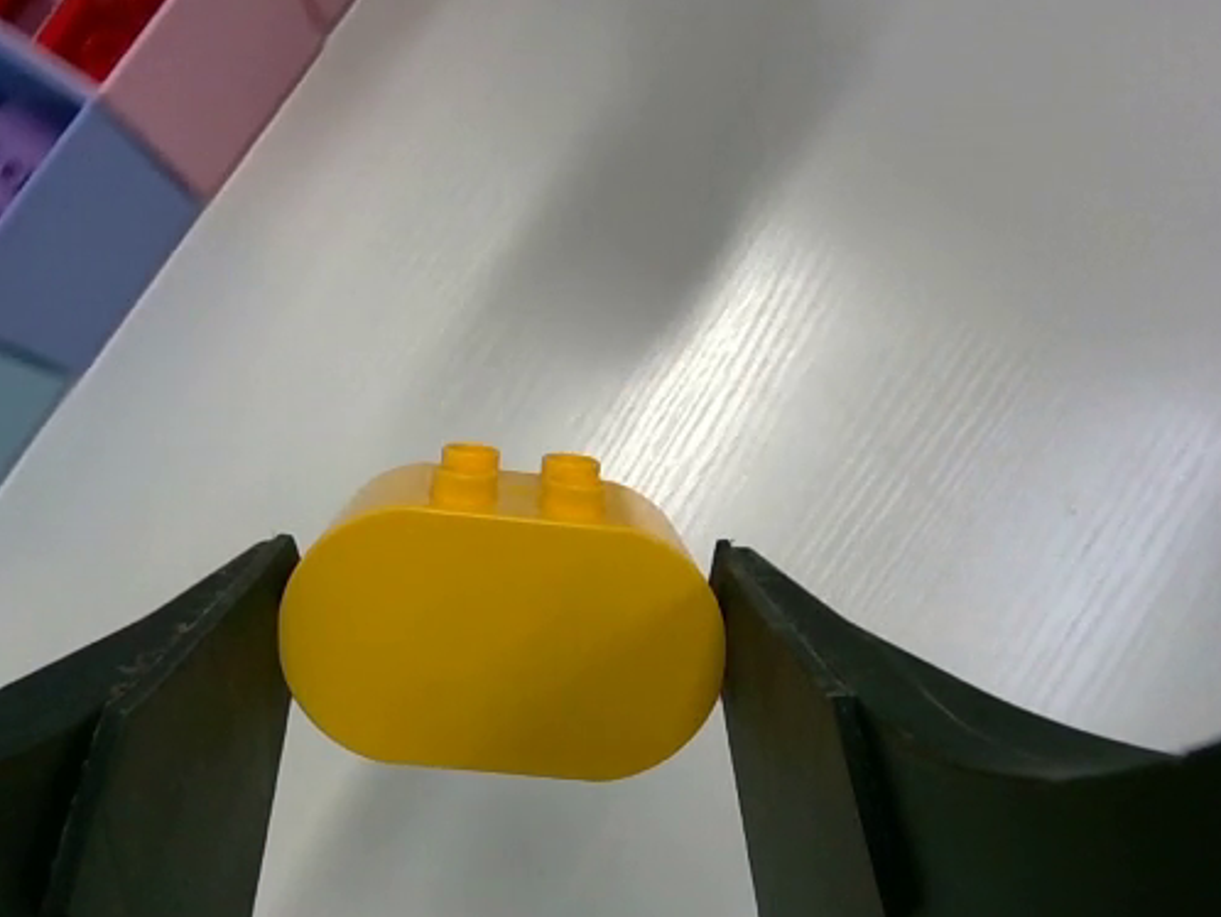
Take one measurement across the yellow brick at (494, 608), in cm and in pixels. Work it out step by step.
Real size ≈ 6.1 cm
Edges: (287, 590), (724, 630)
Apparent size = √((724 − 287)² + (630 − 590)²) = 439 px
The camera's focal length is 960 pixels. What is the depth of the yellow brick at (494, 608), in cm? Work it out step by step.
Depth = focal length × real size ÷ apparent size = 960 × 6.1 ÷ 439 = 13.3 cm
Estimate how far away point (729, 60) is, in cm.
32.6
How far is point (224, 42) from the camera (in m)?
0.29
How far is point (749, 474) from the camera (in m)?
0.30
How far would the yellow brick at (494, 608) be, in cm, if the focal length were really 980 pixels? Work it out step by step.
Depth = focal length × real size ÷ apparent size = 980 × 6.1 ÷ 439 = 13.6 cm
